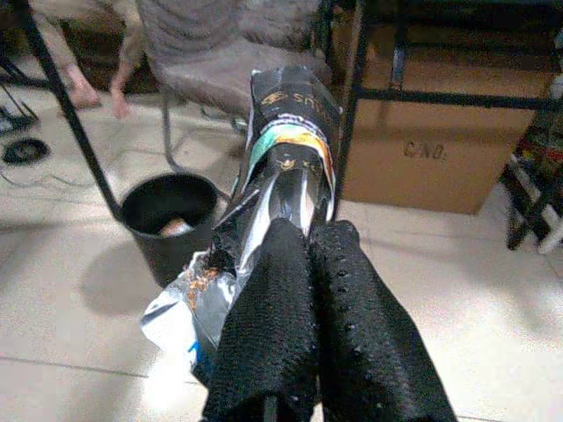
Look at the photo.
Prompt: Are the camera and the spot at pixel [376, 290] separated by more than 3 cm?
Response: yes

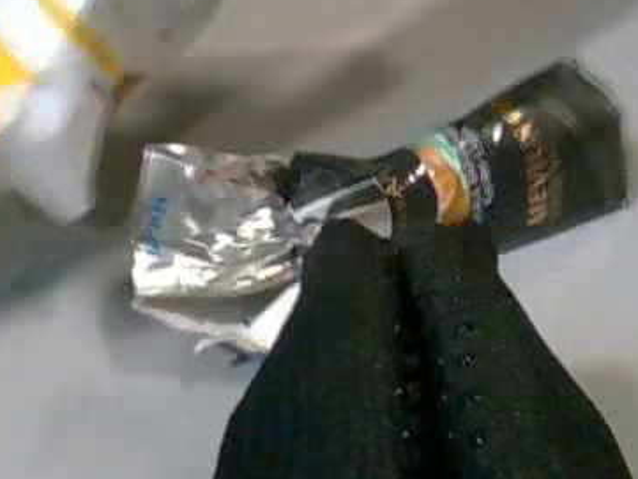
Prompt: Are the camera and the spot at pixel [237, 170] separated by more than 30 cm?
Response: no

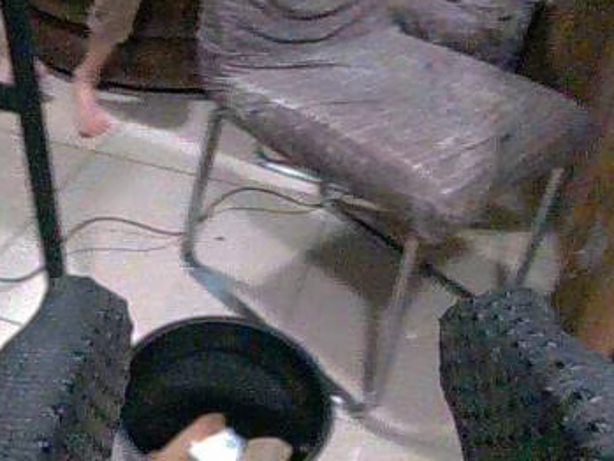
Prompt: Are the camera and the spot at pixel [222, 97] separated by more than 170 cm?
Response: no

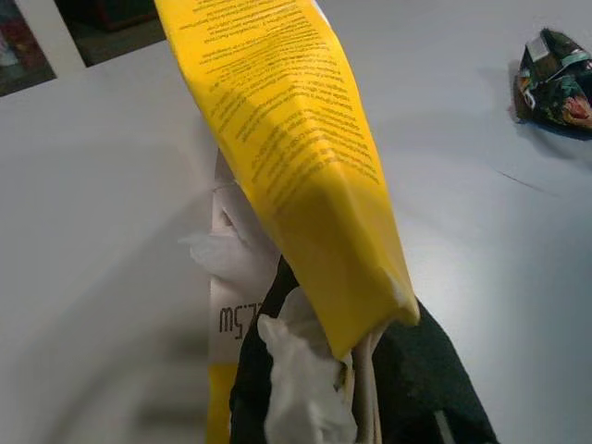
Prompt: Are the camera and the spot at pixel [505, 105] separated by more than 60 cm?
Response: no

